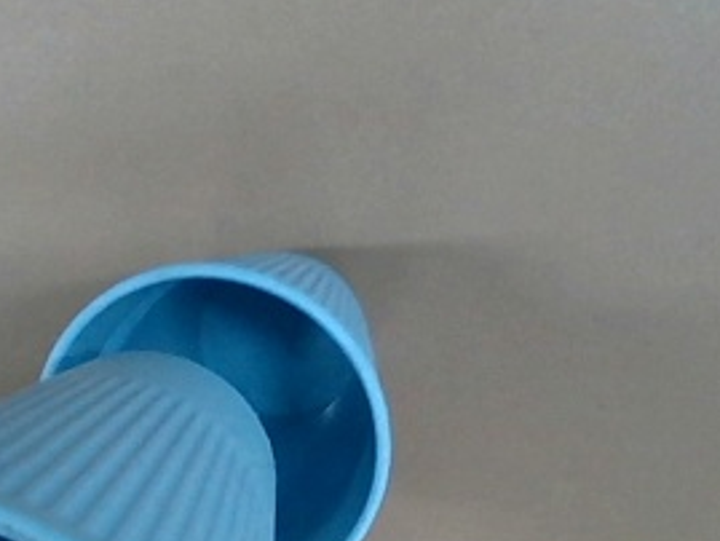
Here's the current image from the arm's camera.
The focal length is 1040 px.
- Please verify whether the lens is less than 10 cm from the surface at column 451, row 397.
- no
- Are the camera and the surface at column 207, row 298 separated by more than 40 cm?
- no
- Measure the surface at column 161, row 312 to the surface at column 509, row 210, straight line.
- Approximately 11.4 cm.
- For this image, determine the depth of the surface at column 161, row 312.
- Close to 32.1 cm.
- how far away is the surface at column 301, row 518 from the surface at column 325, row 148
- Best guess: 11.5 cm.
